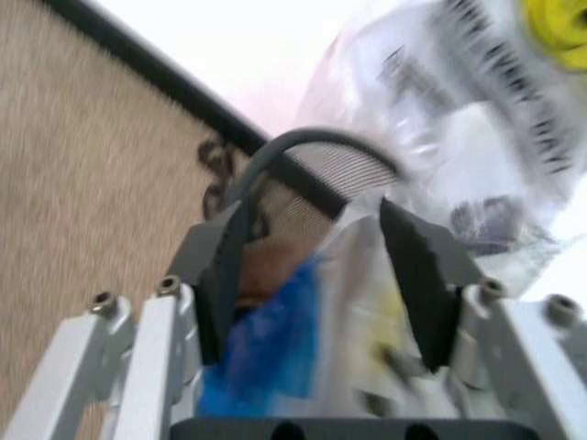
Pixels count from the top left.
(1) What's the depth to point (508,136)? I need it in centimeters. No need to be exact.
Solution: 33
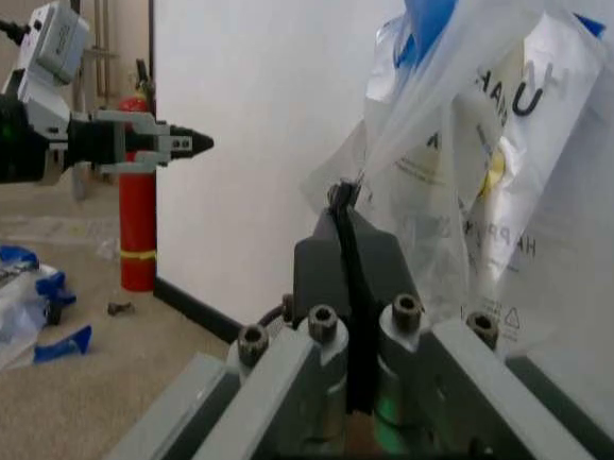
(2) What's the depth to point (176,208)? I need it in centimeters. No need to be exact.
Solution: 92
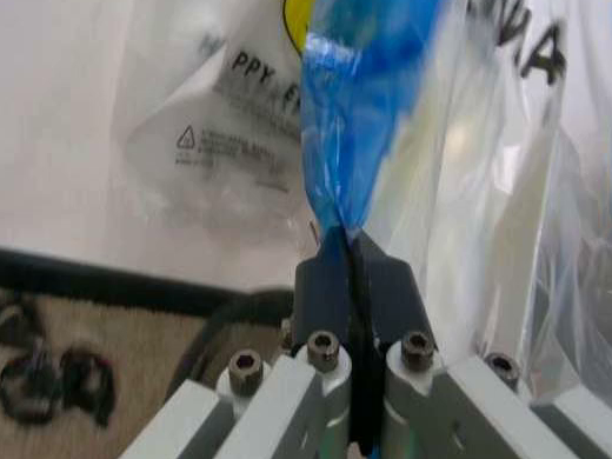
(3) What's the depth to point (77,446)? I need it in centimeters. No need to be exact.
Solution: 41
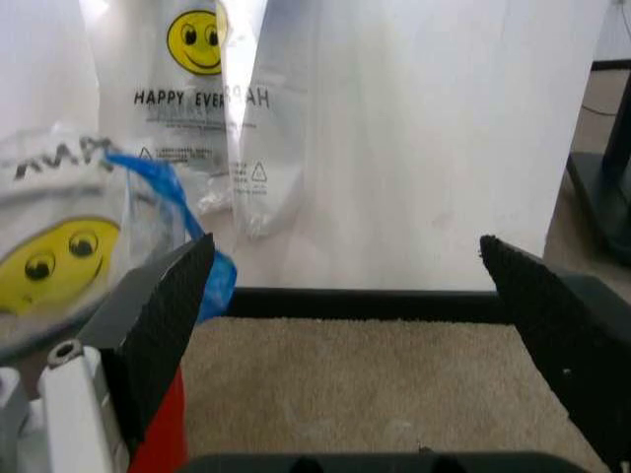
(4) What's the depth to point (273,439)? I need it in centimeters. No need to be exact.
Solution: 46
